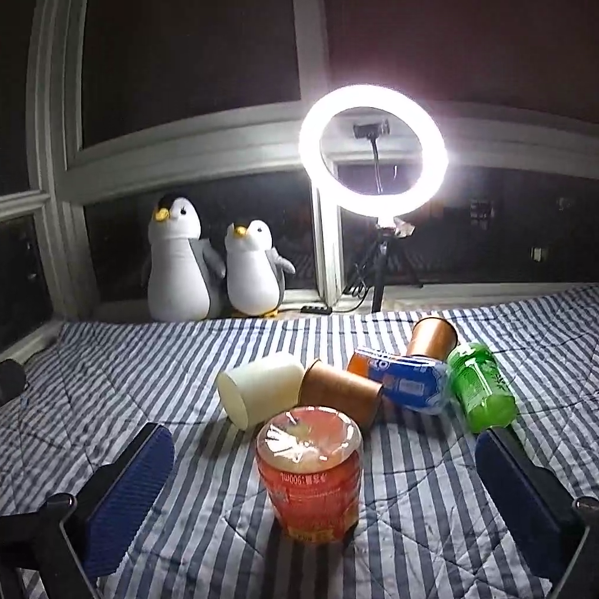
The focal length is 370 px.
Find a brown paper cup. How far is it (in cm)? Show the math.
Pixel: (326, 387)
Edge pixels: (302, 379), (377, 408)
Apparent size = √((377 − 302)² + (408 − 379)²) = 80 px
True size ≈ 9.1 cm
Distance = focal length × true size ÷ apparent size = 370 × 9.1 ÷ 80 = 42.1 cm
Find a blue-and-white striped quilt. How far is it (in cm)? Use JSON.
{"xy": [440, 589], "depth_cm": 21.8}
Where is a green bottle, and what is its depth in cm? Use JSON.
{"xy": [476, 382], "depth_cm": 39.1}
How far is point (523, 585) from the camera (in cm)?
20.1
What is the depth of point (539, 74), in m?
0.611
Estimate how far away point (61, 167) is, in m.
0.719
